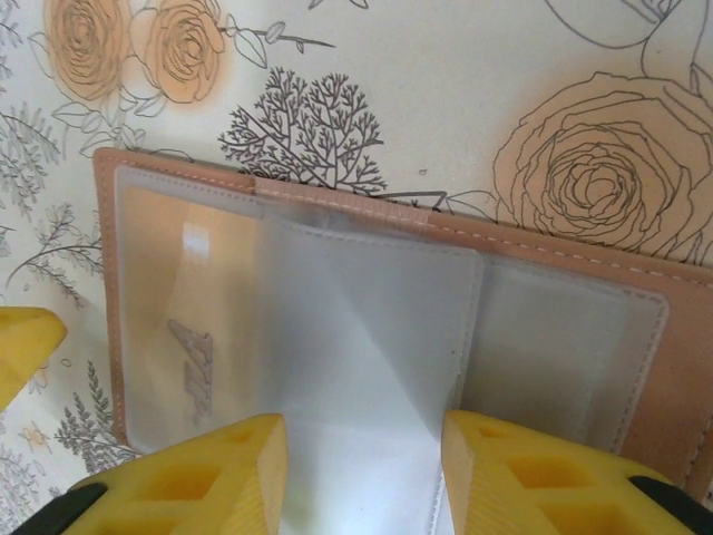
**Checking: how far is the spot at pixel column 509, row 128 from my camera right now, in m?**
Looks like 0.082m.

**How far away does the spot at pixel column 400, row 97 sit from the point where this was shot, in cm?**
Depth: 9.0cm.

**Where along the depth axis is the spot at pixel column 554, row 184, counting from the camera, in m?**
It's 0.081m away.

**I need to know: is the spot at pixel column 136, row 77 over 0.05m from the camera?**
Yes.

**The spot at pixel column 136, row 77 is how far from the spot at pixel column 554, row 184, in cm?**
Somewhere around 11.5cm.

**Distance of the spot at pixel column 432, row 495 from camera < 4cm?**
No.

